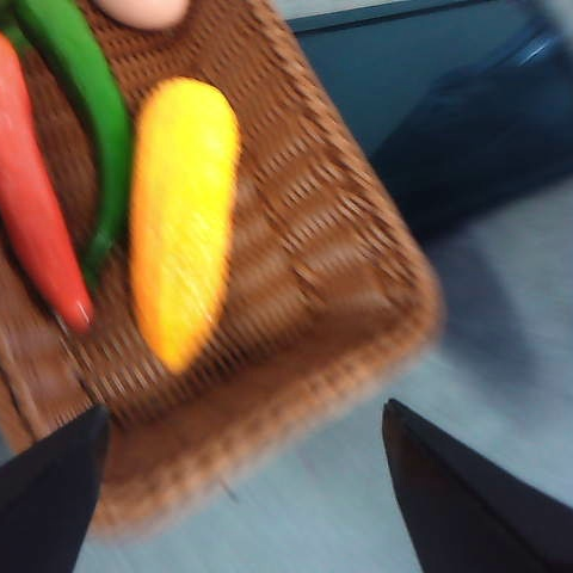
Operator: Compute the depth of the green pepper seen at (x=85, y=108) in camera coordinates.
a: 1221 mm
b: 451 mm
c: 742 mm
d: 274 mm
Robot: d
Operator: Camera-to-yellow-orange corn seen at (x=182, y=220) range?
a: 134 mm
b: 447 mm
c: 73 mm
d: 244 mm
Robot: d
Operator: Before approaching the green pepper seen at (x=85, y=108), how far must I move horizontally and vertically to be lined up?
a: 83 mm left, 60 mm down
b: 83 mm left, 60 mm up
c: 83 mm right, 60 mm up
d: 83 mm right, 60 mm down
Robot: b
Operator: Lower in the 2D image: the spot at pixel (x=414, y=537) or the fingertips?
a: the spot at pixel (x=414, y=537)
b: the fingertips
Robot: a
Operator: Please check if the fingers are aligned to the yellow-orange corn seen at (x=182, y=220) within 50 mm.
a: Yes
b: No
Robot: a
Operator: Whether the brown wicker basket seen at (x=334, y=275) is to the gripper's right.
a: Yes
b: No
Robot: a
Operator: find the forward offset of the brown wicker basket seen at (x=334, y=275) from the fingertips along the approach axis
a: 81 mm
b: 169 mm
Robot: b
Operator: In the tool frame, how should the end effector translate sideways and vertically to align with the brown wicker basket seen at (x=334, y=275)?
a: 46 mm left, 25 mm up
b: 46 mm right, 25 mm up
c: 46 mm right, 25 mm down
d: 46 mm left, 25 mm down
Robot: c
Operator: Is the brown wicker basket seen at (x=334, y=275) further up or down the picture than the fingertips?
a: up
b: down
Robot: a
